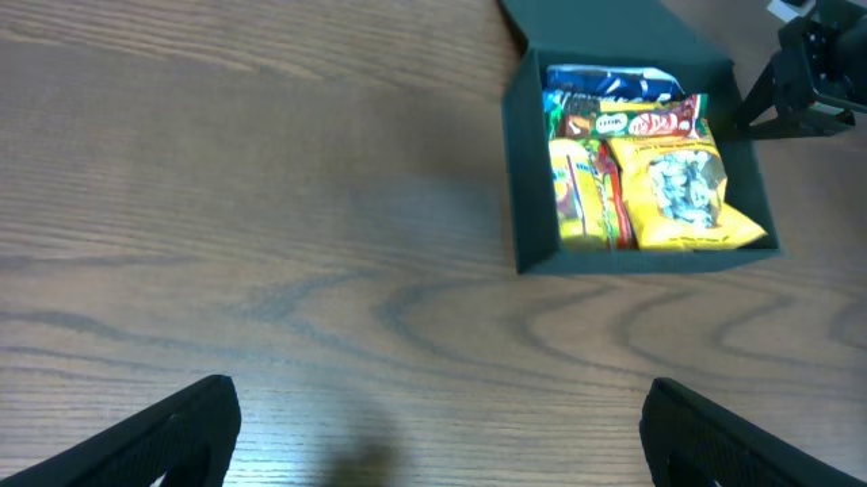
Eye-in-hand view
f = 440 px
[INFO] TCP vertical move in camera frame for the matte black square cardboard box near (610, 33): Up.
[INFO] left or right the matte black square cardboard box near (610, 33): Right.
[INFO] fingertips to the matte black square cardboard box near (610, 33) along approach axis: 40.0 cm.
